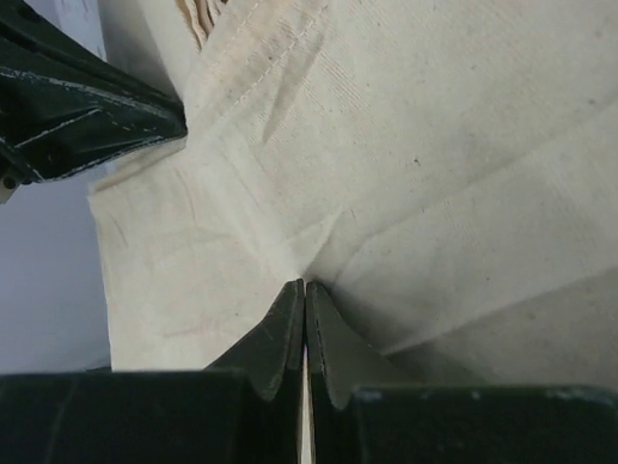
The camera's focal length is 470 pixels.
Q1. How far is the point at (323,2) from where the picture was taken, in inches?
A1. Depth: 4.2 inches.

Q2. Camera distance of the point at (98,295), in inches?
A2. Its depth is about 34.6 inches.

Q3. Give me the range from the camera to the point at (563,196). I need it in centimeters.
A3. The depth is 7.2 centimeters.

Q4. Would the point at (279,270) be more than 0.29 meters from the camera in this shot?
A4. no

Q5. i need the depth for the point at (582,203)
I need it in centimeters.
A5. Around 7.0 centimeters.

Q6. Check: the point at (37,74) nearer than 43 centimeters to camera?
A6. yes

